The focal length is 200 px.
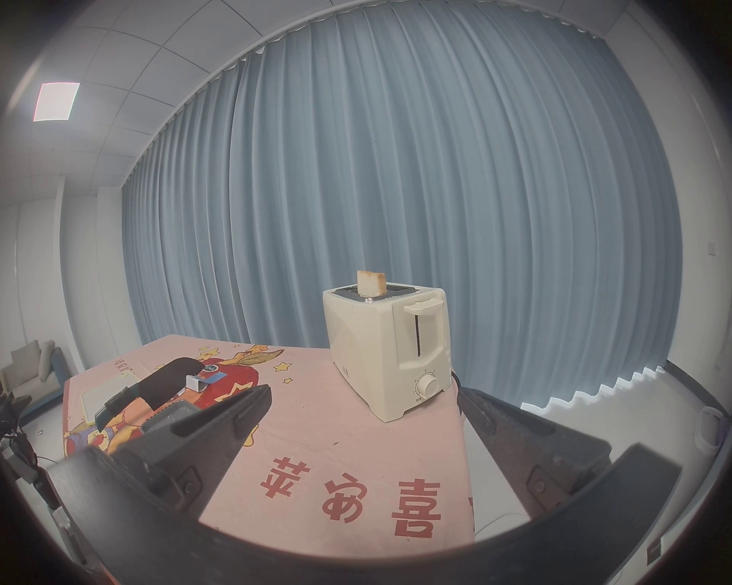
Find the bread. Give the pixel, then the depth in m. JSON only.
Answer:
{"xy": [371, 283], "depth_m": 0.282}

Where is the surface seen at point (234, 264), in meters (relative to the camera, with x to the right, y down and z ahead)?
(-0.805, -0.172, 1.064)

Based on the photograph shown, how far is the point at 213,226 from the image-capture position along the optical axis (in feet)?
3.605

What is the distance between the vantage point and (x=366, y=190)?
86.5cm

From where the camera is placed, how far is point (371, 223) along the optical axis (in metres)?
0.889

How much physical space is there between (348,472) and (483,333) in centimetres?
93.1

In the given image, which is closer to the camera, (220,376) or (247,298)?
(220,376)

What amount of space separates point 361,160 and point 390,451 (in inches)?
41.05

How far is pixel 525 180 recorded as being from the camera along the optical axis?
67.7cm

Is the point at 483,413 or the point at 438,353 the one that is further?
the point at 438,353

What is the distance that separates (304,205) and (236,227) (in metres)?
0.479

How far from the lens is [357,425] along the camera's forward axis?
23.1 cm

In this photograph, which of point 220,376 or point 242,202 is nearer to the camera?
point 220,376

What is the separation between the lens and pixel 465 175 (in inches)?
30.00

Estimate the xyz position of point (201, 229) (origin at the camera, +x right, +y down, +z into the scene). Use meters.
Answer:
(-1.205, -0.461, 1.153)

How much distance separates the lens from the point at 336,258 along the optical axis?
3.114 ft

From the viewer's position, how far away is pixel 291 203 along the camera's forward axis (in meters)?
0.949

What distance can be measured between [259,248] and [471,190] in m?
1.134
